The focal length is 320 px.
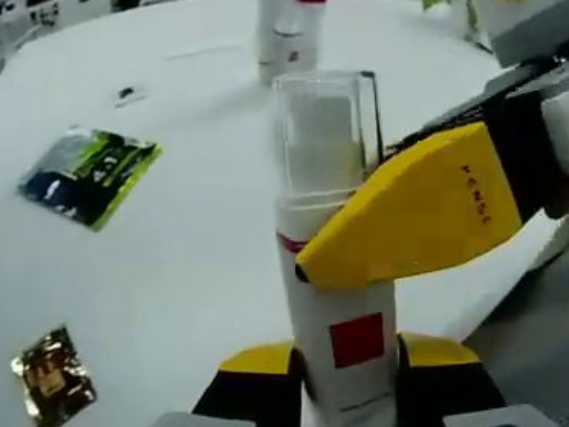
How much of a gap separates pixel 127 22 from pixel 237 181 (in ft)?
2.459

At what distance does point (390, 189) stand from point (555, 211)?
54 millimetres

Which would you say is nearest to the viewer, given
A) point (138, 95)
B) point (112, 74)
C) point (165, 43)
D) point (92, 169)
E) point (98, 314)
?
point (98, 314)

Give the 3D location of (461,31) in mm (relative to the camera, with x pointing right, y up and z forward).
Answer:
(523, 565, 777)

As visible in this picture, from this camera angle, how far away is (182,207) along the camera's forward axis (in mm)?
266

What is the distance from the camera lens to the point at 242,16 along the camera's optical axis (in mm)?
705

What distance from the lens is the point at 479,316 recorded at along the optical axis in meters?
0.200

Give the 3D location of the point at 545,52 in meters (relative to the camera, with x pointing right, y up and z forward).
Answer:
(0.105, 0.066, 0.089)

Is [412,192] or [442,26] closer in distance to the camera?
[412,192]

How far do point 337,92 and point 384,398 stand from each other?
9.4 centimetres

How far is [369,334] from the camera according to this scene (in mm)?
85

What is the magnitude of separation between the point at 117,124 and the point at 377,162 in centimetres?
36.7

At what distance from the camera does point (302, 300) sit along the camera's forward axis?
8.3 centimetres

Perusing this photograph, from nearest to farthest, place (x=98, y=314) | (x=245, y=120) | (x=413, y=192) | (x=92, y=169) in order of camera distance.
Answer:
(x=413, y=192)
(x=98, y=314)
(x=92, y=169)
(x=245, y=120)

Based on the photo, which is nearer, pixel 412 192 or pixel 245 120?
pixel 412 192

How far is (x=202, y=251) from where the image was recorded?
0.238m

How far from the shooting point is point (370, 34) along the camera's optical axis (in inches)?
25.58

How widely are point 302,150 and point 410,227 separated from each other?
0.104 feet

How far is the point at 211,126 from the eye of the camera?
34.9cm

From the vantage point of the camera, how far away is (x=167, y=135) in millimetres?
336

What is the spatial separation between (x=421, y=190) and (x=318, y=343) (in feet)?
0.169

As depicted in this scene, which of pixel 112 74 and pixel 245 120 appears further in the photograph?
pixel 112 74

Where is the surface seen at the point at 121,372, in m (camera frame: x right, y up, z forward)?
(-0.109, -0.101, 0.171)
